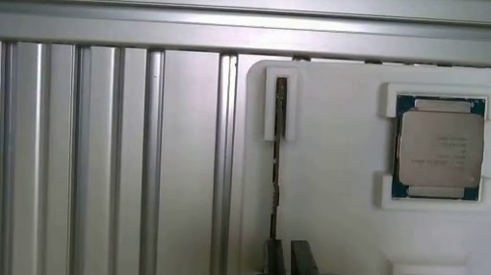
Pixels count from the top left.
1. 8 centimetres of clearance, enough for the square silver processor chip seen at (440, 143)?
Yes.
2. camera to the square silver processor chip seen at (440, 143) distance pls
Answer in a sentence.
From the lens, the square silver processor chip seen at (440, 143) is about 18.8 centimetres away.
